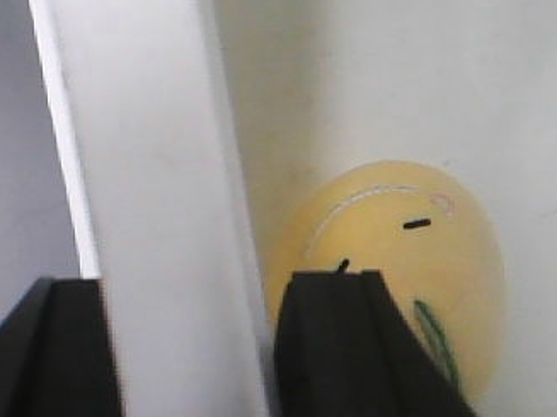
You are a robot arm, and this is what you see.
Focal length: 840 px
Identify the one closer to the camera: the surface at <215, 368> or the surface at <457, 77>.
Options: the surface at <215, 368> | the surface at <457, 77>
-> the surface at <215, 368>
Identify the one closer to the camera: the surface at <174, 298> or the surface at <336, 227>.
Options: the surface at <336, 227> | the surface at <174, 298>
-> the surface at <174, 298>
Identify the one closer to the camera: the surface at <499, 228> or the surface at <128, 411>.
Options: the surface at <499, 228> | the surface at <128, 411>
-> the surface at <128, 411>
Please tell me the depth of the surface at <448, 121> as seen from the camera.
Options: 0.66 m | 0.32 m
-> 0.32 m
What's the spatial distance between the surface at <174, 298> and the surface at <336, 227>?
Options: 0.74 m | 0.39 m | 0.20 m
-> 0.20 m
